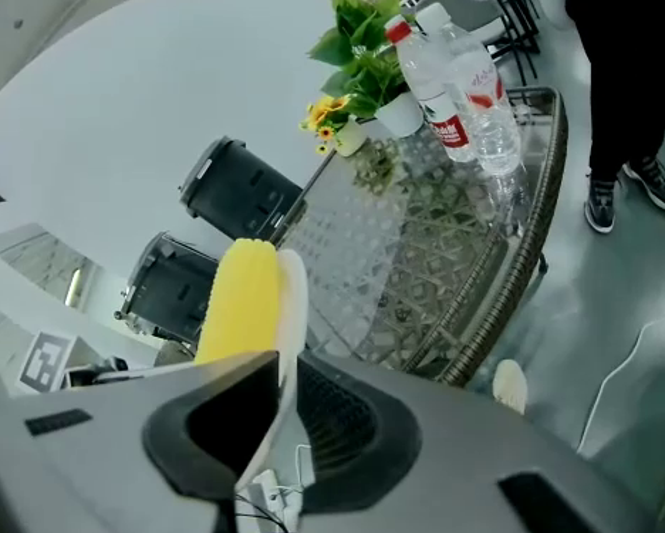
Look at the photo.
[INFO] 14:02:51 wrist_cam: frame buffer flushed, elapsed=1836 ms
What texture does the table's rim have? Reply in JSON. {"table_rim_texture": "woven"}
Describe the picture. A tilted wide-angle view shows a gripper by a yellow corn cob, with a glass-topped table holding bottles and potted plants, dark chairs, and a person standing nearby.
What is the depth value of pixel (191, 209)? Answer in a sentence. Pixel (191, 209) appears at a camera distance of 113.9 cm.
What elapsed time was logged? The logged elapsed time was 1836 ms.
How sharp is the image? Somewhat soft and slightly blurry
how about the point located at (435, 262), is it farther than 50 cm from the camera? No.
